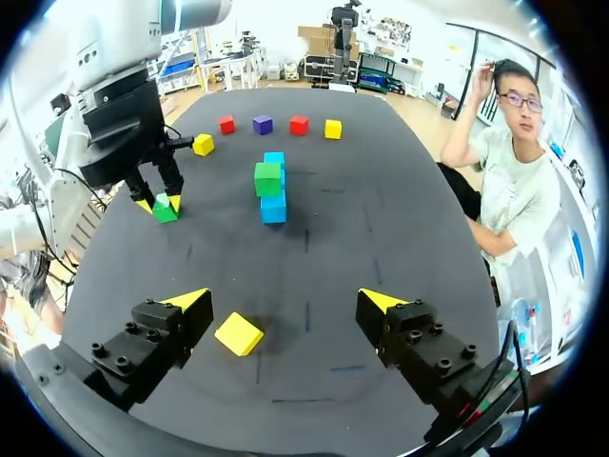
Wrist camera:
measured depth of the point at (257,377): 14.6 cm
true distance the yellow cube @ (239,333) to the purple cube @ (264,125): 36.7 cm
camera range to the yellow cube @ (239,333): 14.7 cm
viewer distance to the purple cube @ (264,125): 37.2 cm
